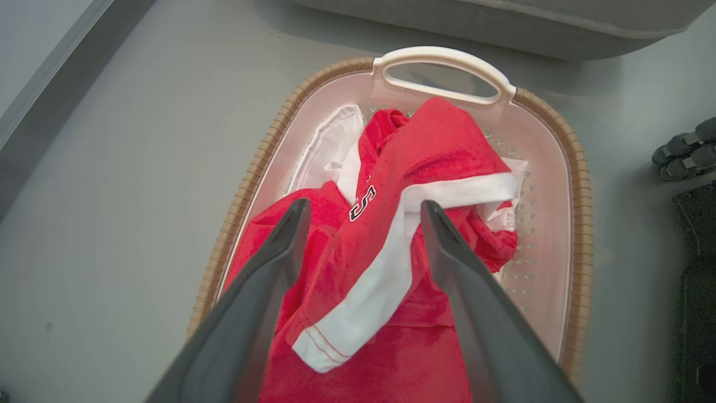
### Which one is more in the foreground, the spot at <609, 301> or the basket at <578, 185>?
Of the spot at <609, 301> and the basket at <578, 185>, the camera is closer to the basket at <578, 185>.

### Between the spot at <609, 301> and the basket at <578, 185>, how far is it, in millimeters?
The distance separating the basket at <578, 185> and the spot at <609, 301> is roughly 188 mm.

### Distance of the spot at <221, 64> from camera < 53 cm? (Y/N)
Y.

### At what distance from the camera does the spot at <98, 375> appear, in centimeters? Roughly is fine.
From where the picture was taken, the spot at <98, 375> is about 27 cm away.

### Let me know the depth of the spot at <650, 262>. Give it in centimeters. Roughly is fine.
The spot at <650, 262> has a depth from the camera of 27 cm.

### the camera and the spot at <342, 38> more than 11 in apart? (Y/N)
Y.

